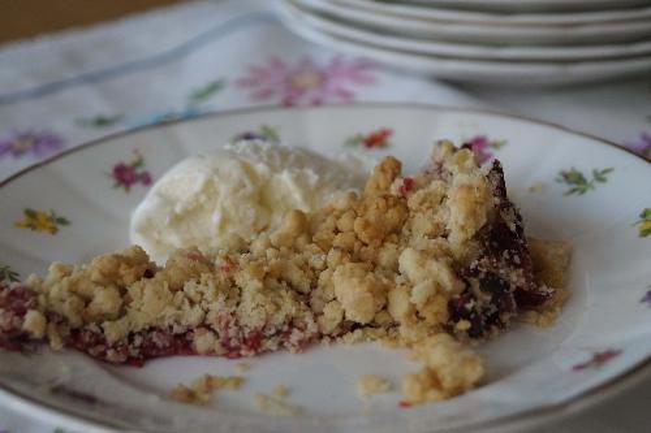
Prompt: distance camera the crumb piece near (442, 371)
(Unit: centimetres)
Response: 29.3 centimetres

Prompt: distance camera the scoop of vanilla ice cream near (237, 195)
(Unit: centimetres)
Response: 35.8 centimetres

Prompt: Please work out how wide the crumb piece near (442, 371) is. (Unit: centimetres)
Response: 1.9 centimetres

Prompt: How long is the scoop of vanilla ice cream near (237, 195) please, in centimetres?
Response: 7.0 centimetres

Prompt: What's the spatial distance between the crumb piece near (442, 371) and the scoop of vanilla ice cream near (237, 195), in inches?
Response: 3.7 inches

